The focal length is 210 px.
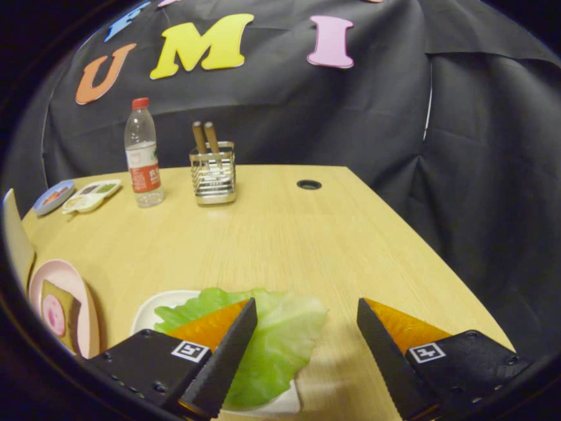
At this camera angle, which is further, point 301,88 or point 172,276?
point 301,88

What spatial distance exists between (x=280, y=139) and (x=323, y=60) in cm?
37.8

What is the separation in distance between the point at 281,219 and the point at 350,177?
30.2 centimetres

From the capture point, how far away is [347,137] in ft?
2.277

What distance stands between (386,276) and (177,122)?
0.772 metres

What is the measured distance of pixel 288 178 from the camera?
51.8cm

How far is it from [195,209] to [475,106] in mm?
888

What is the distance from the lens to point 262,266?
24.2 centimetres

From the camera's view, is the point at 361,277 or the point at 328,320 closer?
the point at 328,320

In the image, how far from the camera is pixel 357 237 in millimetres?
296

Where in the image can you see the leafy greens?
[277,343]

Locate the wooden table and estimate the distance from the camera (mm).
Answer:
(297, 246), 282 mm

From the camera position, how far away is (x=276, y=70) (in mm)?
553

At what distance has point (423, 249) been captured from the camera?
0.258 metres

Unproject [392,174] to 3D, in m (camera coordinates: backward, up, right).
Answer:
(-0.755, 0.173, 0.450)

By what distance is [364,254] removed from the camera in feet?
0.849

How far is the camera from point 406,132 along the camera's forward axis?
0.661 m

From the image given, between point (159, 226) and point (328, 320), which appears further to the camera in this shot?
point (159, 226)

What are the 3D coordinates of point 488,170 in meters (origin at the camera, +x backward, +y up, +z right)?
(-0.389, 0.147, 0.632)
